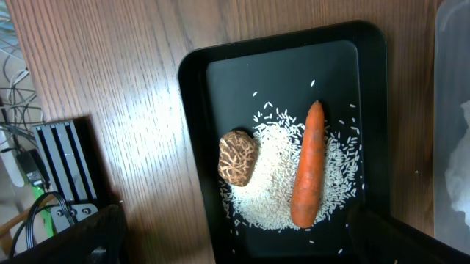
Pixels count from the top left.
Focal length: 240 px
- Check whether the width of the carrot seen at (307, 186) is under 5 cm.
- Yes
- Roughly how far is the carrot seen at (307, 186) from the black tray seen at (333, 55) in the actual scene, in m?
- Approx. 0.137 m
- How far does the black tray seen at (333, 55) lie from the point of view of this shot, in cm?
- Approx. 23.9 cm
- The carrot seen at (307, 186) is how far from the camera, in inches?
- Approx. 9.9 in
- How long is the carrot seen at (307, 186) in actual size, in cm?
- Approx. 13.3 cm
